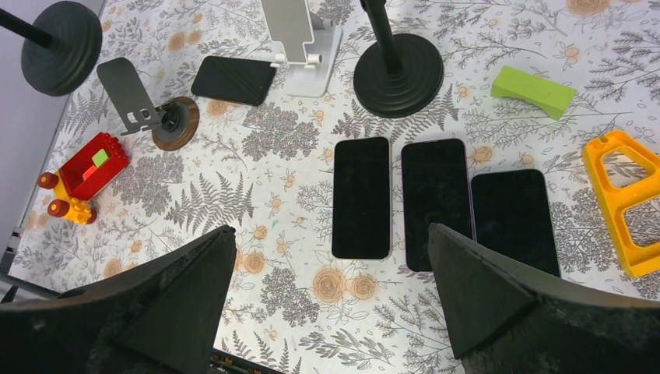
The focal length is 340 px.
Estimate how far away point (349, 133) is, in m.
0.435
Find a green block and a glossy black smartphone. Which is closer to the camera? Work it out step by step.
Green block: at (518, 85), depth ≈ 35.2 cm
Glossy black smartphone: at (363, 160), depth ≈ 40.7 cm
Depths: 35.2 < 40.7
Closer to the camera: green block
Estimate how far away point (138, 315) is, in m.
0.076
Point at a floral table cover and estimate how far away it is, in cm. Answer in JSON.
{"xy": [326, 315], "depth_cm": 38.8}
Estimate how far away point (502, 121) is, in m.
0.372
